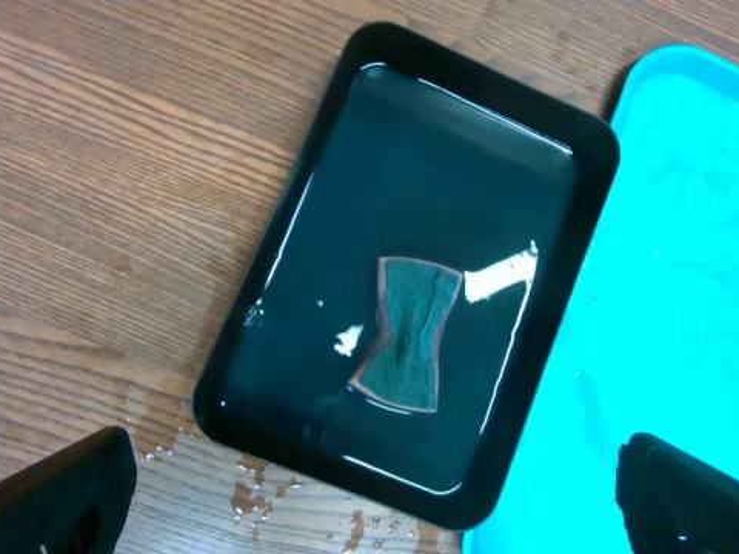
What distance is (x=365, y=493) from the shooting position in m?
0.295

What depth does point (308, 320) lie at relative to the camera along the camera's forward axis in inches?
12.69

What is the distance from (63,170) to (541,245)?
0.316 meters

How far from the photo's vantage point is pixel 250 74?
33.4 cm

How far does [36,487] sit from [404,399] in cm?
24.6

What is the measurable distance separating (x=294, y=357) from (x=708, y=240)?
306mm

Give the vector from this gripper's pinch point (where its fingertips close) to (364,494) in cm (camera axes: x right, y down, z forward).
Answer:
(-0.4, 9.2, 19.4)

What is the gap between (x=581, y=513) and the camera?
332mm

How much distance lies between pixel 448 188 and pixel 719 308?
0.706 feet

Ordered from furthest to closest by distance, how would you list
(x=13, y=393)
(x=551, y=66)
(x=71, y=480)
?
(x=551, y=66) → (x=13, y=393) → (x=71, y=480)

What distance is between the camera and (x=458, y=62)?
0.311 meters

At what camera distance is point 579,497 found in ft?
1.091

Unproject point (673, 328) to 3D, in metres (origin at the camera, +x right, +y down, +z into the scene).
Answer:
(0.215, 0.036, 0.347)

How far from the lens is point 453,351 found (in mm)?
330

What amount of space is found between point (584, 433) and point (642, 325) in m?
0.086

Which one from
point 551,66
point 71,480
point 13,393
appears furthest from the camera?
point 551,66

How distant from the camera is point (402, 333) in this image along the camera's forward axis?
30.7 centimetres

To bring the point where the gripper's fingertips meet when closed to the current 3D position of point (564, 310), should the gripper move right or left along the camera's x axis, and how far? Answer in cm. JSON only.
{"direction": "right", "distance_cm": 11.9}

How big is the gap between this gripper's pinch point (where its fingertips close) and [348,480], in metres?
0.229

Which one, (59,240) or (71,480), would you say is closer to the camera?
(71,480)

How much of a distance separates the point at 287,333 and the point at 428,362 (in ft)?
0.300

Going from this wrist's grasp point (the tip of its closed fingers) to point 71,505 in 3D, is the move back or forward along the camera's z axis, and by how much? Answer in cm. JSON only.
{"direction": "back", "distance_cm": 1.8}

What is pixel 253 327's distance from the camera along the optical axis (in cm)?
31.9

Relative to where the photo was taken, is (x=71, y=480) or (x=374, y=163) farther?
(x=374, y=163)

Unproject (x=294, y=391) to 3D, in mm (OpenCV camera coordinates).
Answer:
(-47, 73, 319)

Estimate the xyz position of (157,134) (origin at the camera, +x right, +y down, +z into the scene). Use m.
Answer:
(-0.137, -0.092, 0.326)
